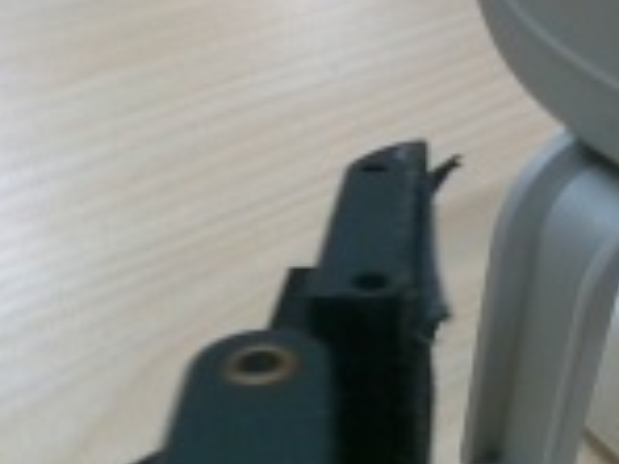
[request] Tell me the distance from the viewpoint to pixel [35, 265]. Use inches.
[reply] 10.5 in
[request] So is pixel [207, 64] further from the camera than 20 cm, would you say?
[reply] yep
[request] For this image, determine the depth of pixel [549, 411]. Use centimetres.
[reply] 14.7 cm
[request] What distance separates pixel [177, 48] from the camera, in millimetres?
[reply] 361 mm
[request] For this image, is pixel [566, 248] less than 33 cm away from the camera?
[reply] yep
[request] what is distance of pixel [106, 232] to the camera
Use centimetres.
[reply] 27.4 cm
